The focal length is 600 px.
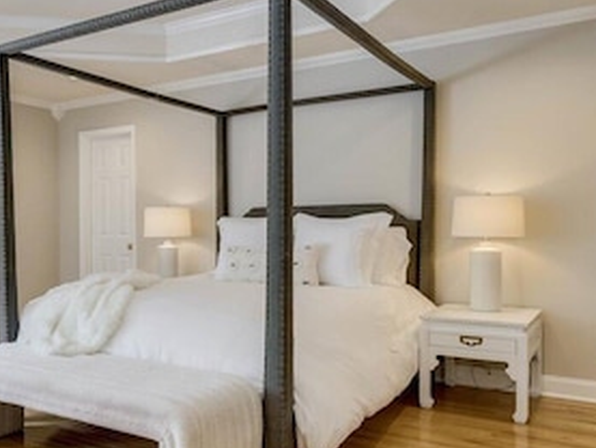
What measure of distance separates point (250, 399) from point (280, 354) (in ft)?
0.68

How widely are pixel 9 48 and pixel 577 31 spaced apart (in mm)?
3314

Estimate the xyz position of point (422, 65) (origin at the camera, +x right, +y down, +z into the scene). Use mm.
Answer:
(808, -1080, 4407)

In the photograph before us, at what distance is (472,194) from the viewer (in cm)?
417

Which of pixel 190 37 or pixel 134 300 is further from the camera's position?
pixel 190 37

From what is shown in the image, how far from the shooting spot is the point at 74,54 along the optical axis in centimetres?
455

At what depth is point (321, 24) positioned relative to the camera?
13.3 feet

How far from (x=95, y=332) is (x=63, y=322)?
0.70ft

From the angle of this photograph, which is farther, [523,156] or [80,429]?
[523,156]

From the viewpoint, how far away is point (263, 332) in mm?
2588

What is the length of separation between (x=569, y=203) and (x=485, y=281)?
71 cm

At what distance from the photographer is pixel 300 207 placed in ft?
15.4

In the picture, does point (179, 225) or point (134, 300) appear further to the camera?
point (179, 225)

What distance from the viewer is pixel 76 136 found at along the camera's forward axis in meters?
6.02

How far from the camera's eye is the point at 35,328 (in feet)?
9.42

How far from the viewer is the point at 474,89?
425cm

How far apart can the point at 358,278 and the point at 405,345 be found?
0.55 m

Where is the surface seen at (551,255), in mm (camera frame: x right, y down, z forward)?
(1518, 204, 4059)

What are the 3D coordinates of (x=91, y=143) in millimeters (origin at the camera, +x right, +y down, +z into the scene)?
(-2161, -831, 5999)

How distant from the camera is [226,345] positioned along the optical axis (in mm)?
2548

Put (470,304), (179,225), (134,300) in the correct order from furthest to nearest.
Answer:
(179,225)
(470,304)
(134,300)

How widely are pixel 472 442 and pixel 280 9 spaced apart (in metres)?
2.27

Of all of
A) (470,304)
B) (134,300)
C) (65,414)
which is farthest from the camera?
(470,304)
